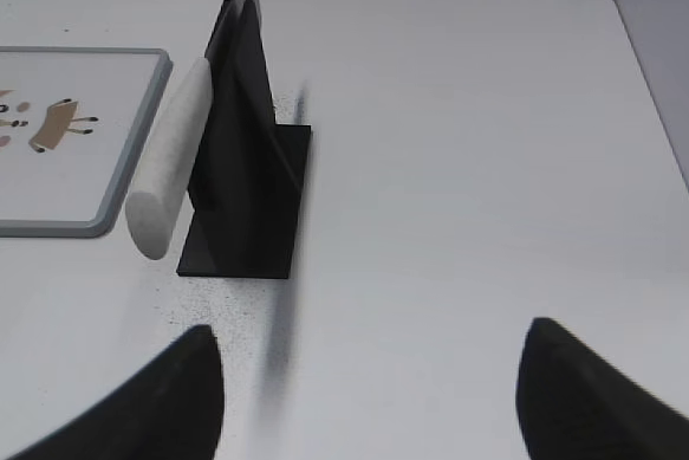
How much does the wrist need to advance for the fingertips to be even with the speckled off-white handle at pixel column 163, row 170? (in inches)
Around 6.0 in
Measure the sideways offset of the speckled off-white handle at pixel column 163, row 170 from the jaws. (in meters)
Left 0.091 m
